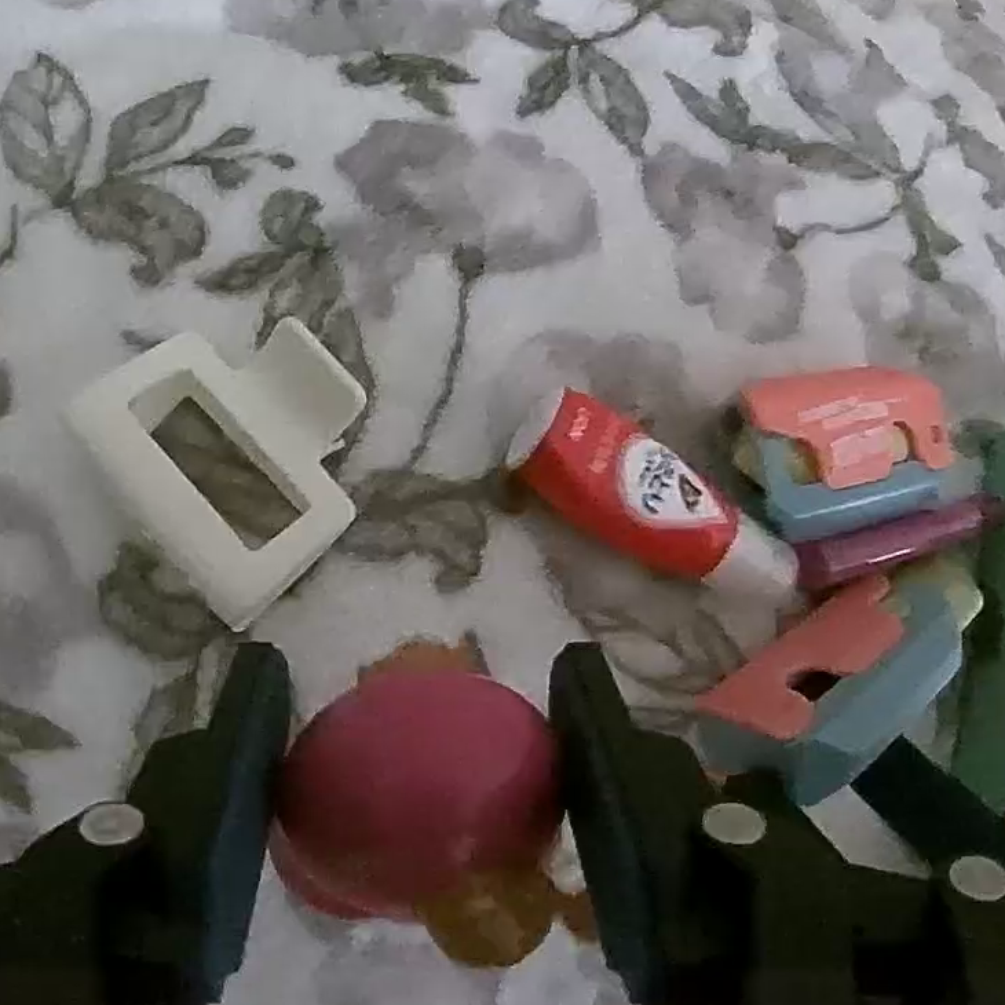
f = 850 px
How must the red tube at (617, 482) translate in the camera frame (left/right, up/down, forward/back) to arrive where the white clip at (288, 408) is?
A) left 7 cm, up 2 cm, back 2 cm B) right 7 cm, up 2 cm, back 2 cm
A) left 7 cm, up 2 cm, back 2 cm
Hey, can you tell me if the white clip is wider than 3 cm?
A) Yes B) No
A) Yes
